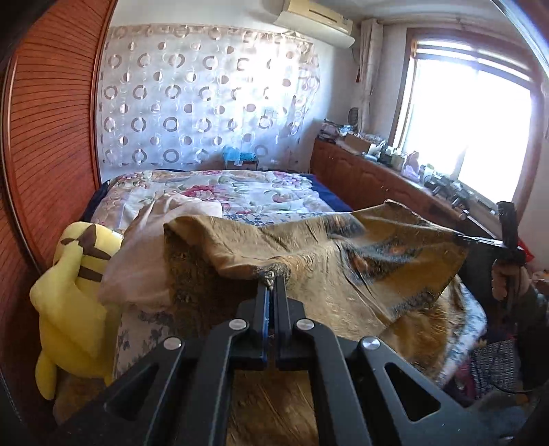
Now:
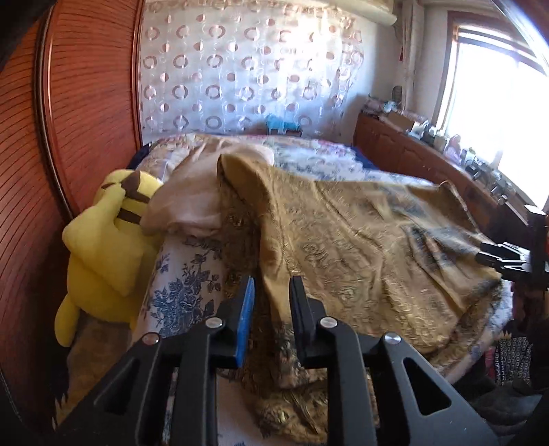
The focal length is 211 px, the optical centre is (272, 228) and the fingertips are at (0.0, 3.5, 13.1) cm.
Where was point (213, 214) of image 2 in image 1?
[162, 290]
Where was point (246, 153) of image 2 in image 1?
[194, 212]
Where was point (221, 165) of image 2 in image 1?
[168, 229]
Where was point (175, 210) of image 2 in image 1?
[128, 286]
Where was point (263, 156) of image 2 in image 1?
[211, 211]
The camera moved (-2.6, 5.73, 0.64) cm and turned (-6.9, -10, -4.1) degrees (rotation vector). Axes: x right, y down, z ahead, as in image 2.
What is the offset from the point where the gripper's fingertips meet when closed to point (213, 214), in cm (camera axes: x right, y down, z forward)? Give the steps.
Match in image 1: (162, 290)
Lens distortion: too large to triangulate
Depth ≈ 25.0 cm
Right of the camera ≈ -7.2 cm
Down from the camera ≈ -1.7 cm
Offset = (right, down, depth) - fingertips = (-7.2, -1.7, 25.0) - (0.0, 3.5, 13.1) = (-7.2, -5.2, 11.9) cm
Would the fingertips close on that exact spot? no
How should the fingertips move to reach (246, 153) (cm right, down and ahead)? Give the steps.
Match in image 1: (194, 212)
Lens distortion: too large to triangulate
Depth ≈ 33.8 cm
Right of the camera ≈ -4.3 cm
Down from the camera ≈ -12.5 cm
Offset = (right, down, depth) - fingertips = (-4.3, -12.5, 33.8) - (0.0, 3.5, 13.1) = (-4.3, -16.0, 20.7) cm
Would the fingertips close on that exact spot? no
